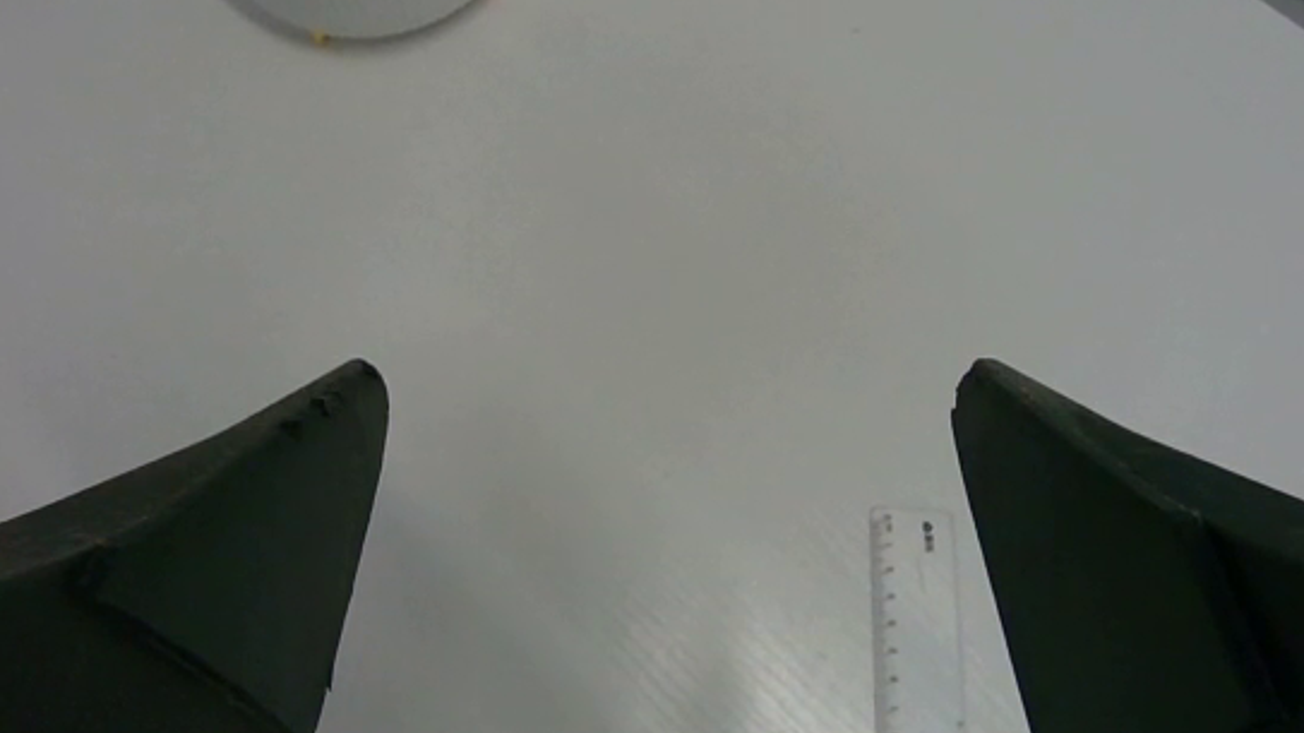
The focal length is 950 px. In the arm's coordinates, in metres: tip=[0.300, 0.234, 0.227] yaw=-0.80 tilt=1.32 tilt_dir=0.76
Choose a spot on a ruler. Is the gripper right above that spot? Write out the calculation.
Ruler: pixel (918, 664)
Spot straight below the gripper: (641, 586)
Gap right in the image ~ 0.105 m
Gap up in the image ~ -0.028 m
Image right, in the arm's axes = (cos(yaw), sin(yaw)) = (cos(-0.80), sin(-0.80)) = (0.697, -0.717)
Image up, in the arm's axes = (-sin(yaw), cos(yaw)) = (0.717, 0.697)
Move = gap right * image right + gap up * image up = 0.105 * (0.697, -0.717) + (-0.028) * (0.717, 0.697) = (0.053, -0.095) m
Goal = tip + move = (0.300, 0.234) + (0.053, -0.095) = (0.353, 0.139) m
Distance to move = sqrt(0.053**2 + (-0.095)**2) = 0.109 m
Lined up (within 0.02 m)? 0.109 >= 0.02, so no
